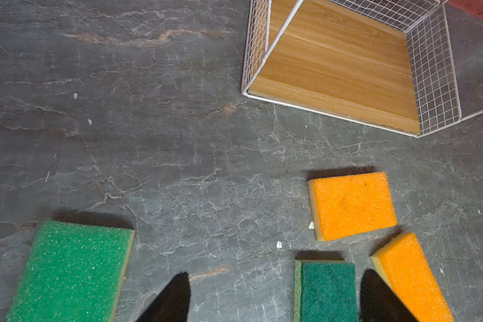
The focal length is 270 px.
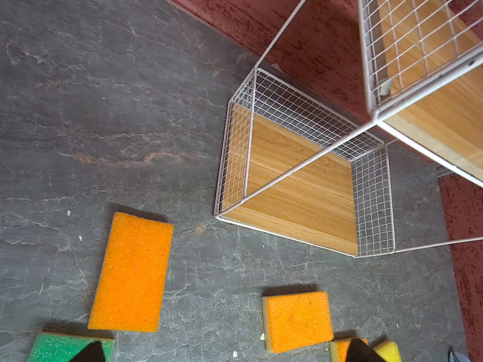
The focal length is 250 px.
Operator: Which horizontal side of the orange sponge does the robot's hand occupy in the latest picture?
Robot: Right.
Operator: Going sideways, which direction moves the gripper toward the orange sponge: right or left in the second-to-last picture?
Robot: Right.
